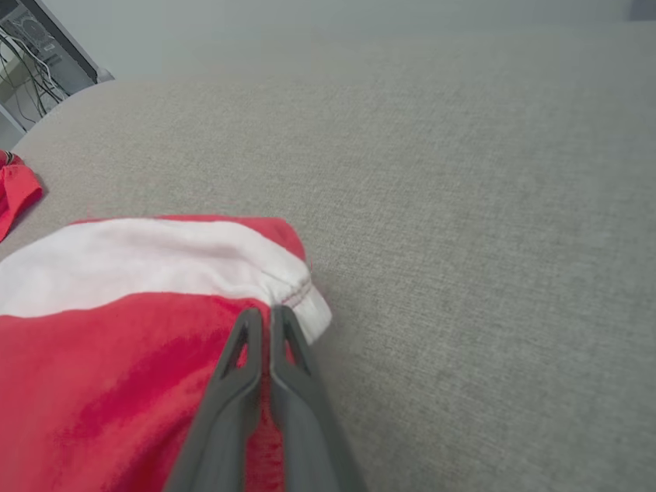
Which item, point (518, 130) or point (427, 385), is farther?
point (518, 130)

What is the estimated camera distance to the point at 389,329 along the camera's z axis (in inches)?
5.30

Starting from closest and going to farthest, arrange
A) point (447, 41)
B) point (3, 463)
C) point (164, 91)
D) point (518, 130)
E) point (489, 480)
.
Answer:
point (3, 463)
point (489, 480)
point (518, 130)
point (447, 41)
point (164, 91)

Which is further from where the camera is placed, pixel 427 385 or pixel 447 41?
pixel 447 41

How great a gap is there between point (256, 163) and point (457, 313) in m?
0.138

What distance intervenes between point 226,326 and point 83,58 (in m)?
1.559

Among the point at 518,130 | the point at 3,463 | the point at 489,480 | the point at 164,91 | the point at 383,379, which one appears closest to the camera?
the point at 3,463

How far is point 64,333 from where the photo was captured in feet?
0.323

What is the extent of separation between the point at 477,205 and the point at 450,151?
0.109ft

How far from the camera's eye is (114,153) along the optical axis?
29.4 centimetres

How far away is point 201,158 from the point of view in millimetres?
242

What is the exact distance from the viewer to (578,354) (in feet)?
0.382

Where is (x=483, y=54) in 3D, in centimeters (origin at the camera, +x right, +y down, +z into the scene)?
(7.7, -9.7, 21.7)

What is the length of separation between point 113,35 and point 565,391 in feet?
2.987

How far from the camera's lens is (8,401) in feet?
0.293

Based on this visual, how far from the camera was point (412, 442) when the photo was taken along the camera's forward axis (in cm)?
11.2

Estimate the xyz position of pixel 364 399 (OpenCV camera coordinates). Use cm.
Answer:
(1.2, 5.0, 12.3)

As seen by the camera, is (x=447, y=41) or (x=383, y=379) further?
(x=447, y=41)

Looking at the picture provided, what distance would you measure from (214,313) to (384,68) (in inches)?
7.72

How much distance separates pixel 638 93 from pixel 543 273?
0.090m

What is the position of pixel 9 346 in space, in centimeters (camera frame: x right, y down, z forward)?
(-9.8, 3.0, 10.0)

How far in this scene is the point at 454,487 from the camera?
10.4 cm

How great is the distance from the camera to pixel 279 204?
0.189 m
